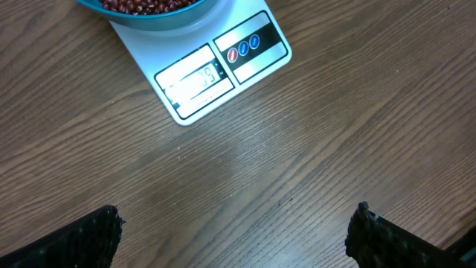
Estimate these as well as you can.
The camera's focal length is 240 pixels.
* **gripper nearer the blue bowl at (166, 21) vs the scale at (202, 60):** The blue bowl
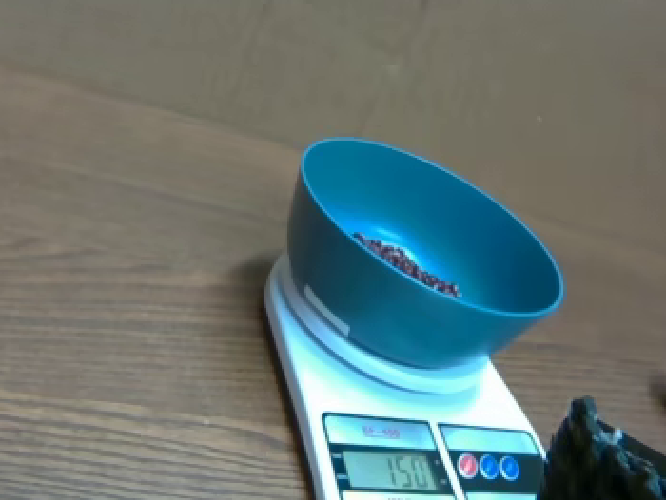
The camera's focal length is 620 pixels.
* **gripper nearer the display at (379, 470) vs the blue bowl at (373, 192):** The display
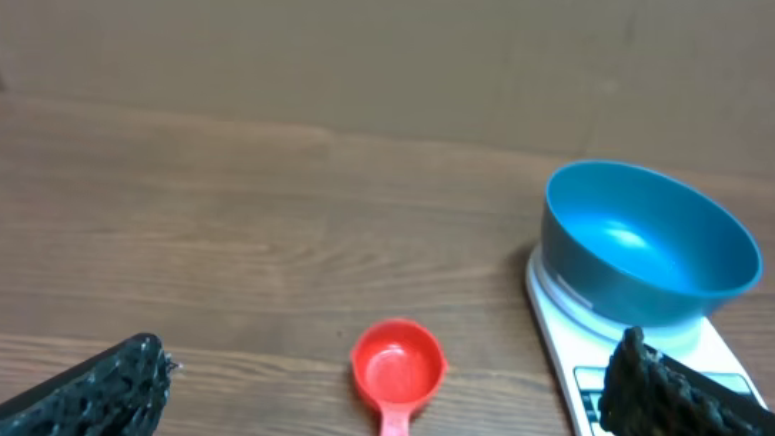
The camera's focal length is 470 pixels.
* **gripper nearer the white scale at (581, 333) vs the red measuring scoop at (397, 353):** The red measuring scoop
